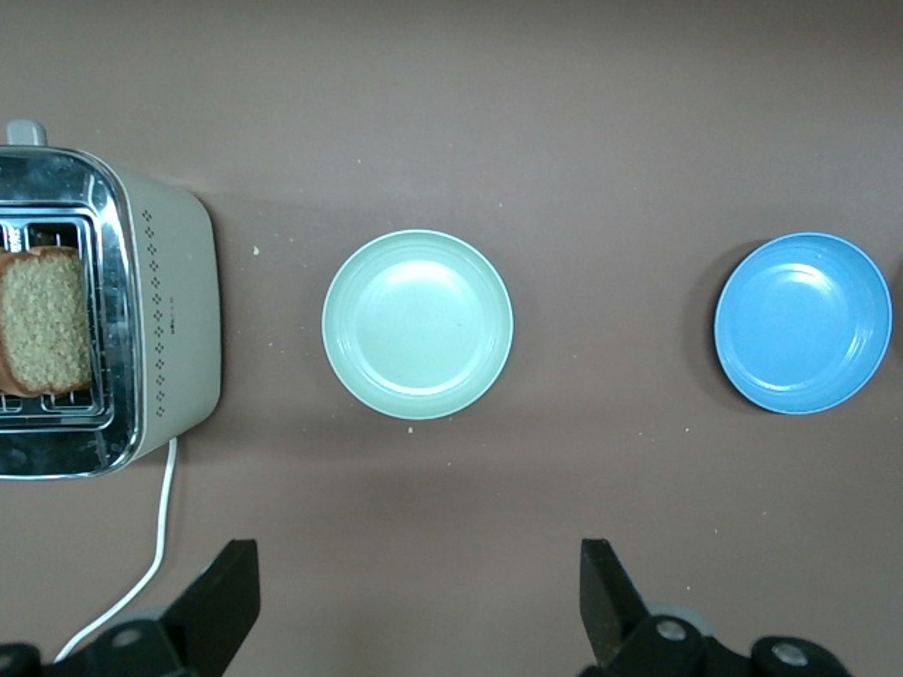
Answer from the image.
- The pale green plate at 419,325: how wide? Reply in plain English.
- 7.9 in
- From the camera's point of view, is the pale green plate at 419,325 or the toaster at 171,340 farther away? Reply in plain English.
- The pale green plate is deeper.
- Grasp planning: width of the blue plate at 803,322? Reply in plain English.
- It measures about 7.9 in.
